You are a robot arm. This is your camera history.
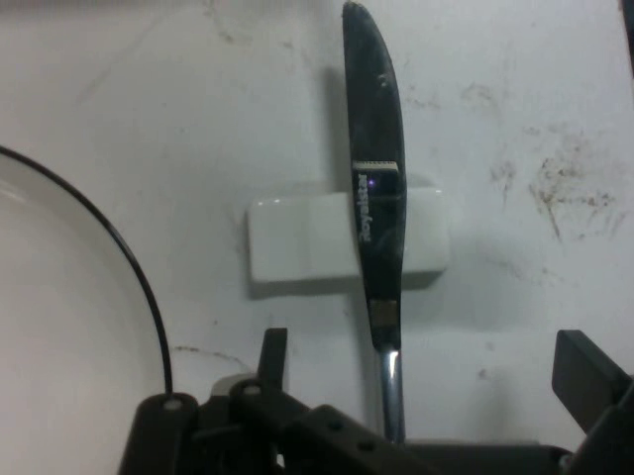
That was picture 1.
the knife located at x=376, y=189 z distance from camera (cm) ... 20
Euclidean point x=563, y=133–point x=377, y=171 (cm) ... 7
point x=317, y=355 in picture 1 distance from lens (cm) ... 22
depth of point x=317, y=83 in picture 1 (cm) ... 22
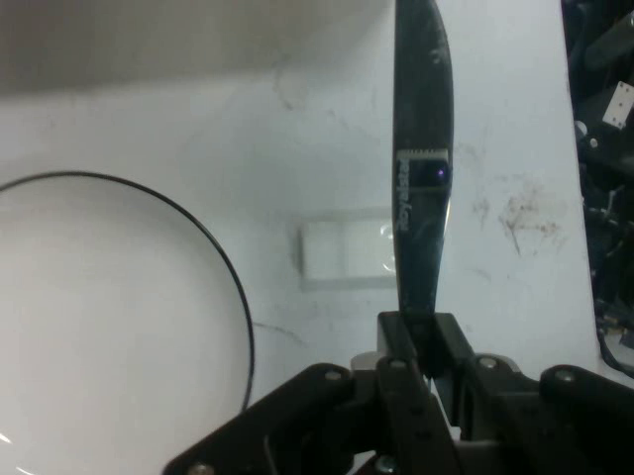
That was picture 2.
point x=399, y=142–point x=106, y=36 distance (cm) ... 21
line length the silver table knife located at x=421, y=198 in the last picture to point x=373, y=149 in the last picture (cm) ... 14
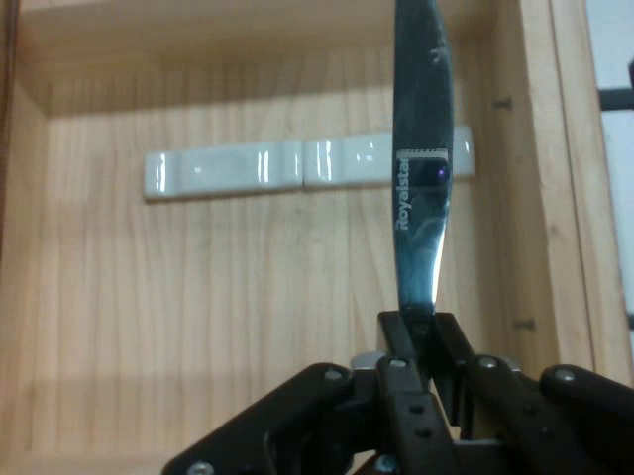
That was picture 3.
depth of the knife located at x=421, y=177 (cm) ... 17
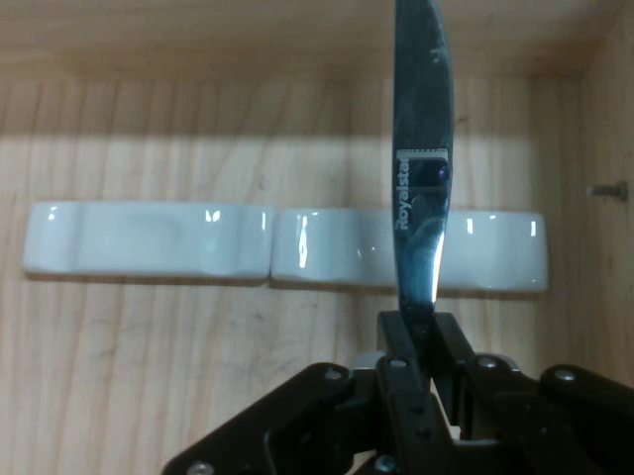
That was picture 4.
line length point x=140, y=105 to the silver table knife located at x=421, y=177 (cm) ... 17
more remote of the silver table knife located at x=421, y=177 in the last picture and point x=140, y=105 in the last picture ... point x=140, y=105 in the last picture
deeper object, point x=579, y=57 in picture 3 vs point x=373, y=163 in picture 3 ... point x=373, y=163 in picture 3
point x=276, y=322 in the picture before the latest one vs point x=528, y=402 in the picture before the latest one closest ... point x=528, y=402 in the picture before the latest one
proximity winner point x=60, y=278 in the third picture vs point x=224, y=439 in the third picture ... point x=224, y=439 in the third picture
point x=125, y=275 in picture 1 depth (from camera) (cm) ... 22
